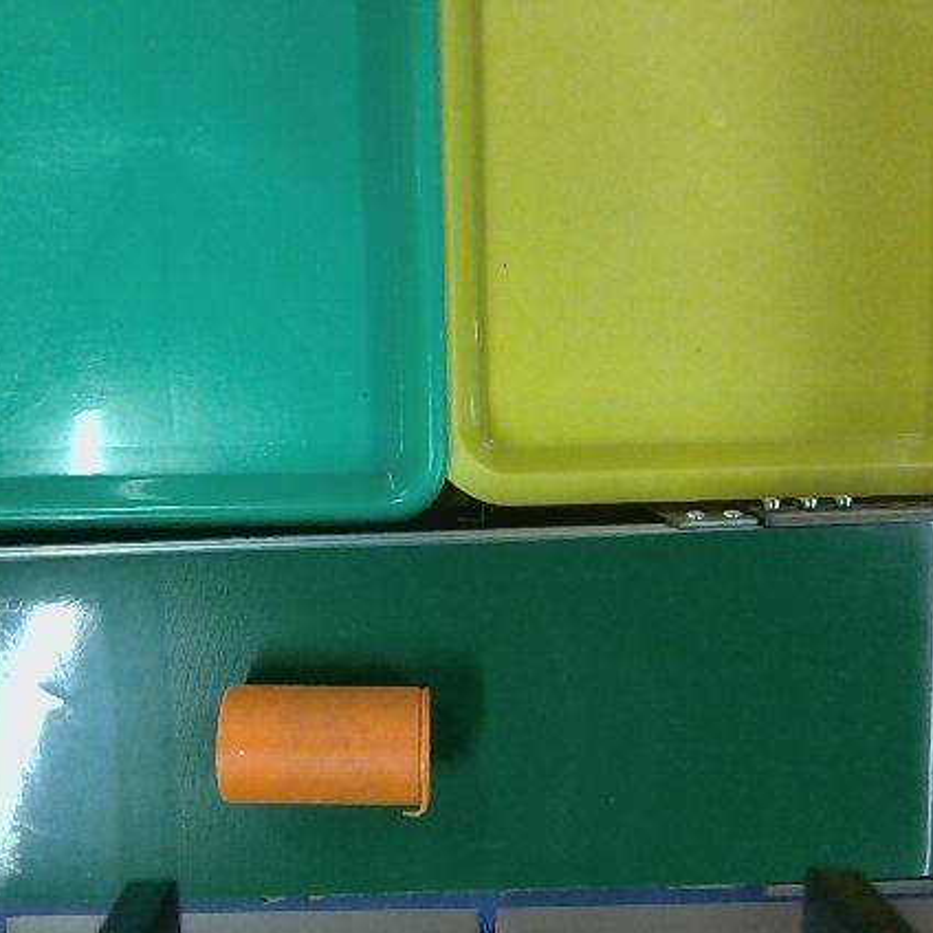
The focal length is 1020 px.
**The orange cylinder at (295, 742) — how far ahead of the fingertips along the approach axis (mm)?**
Roughly 233 millimetres.

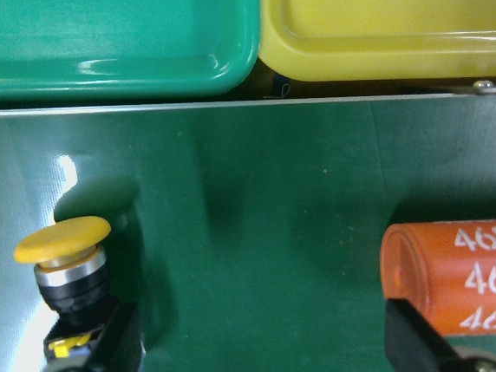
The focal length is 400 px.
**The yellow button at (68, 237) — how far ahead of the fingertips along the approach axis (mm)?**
Roughly 7 millimetres.

